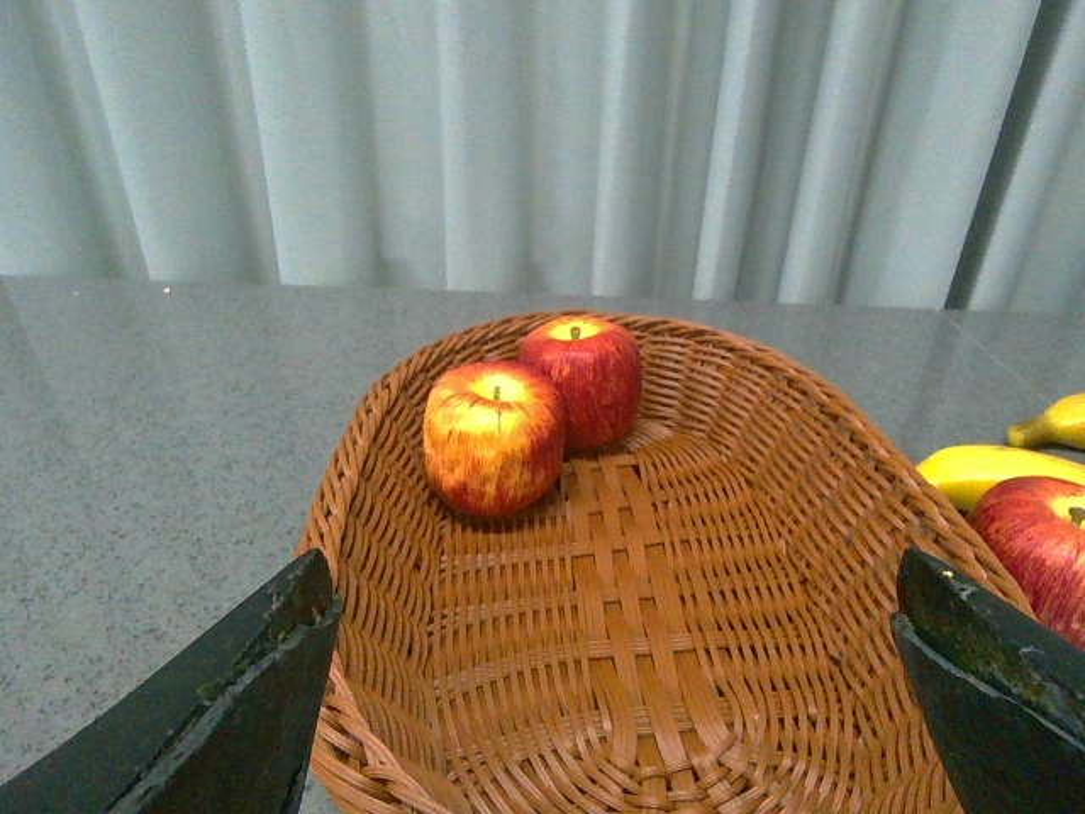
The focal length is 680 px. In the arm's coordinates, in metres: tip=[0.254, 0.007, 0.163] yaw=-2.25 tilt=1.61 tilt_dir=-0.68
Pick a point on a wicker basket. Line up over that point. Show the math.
Wicker basket: pixel (665, 640)
Where the gripper would land: below the image
Offset right in the image: about 0.044 m
Offset up in the image: about 0.116 m
Image right, in the arm's axes = (cos(yaw), sin(yaw)) = (cos(-2.25), sin(-2.25)) = (-0.628, -0.778)
Image up, in the arm's axes = (-sin(yaw), cos(yaw)) = (0.778, -0.628)
Move = offset right * image right + offset up * image up = 0.044 * (-0.628, -0.778) + 0.116 * (0.778, -0.628) = (0.063, -0.107) m
Goal = tip + move = (0.254, 0.007) + (0.063, -0.107) = (0.317, -0.100) m
Length of the move = sqrt(0.063^2 + (-0.107)^2) = 0.124 m
Lined up before moving (within 0.02 m)? 0.124 >= 0.02, so no
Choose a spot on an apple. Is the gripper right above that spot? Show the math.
Apple: pixel (589, 355)
Where the gripper would land: below the image
Offset right in the image: about 0.018 m
Offset up in the image: about 0.239 m
Image right, in the arm's axes = (cos(yaw), sin(yaw)) = (cos(-2.25), sin(-2.25)) = (-0.628, -0.778)
Image up, in the arm's axes = (-sin(yaw), cos(yaw)) = (0.778, -0.628)
Move = offset right * image right + offset up * image up = 0.018 * (-0.628, -0.778) + 0.239 * (0.778, -0.628) = (0.175, -0.164) m
Goal = tip + move = (0.254, 0.007) + (0.175, -0.164) = (0.429, -0.157) m
Length of the move = sqrt(0.175^2 + (-0.164)^2) = 0.240 m
Lined up (within 0.02 m)? 0.240 >= 0.02, so no
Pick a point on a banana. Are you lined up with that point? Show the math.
Banana: pixel (967, 470)
Where the gripper would land: below the image
Offset right in the image: about 0.216 m
Offset up in the image: about 0.216 m
Image right, in the arm's axes = (cos(yaw), sin(yaw)) = (cos(-2.25), sin(-2.25)) = (-0.628, -0.778)
Image up, in the arm's axes = (-sin(yaw), cos(yaw)) = (0.778, -0.628)
Move = offset right * image right + offset up * image up = 0.216 * (-0.628, -0.778) + 0.216 * (0.778, -0.628) = (0.032, -0.304) m
Goal = tip + move = (0.254, 0.007) + (0.032, -0.304) = (0.286, -0.297) m
Length of the move = sqrt(0.032^2 + (-0.304)^2) = 0.306 m
Lined up (within 0.02 m)? 0.306 >= 0.02, so no
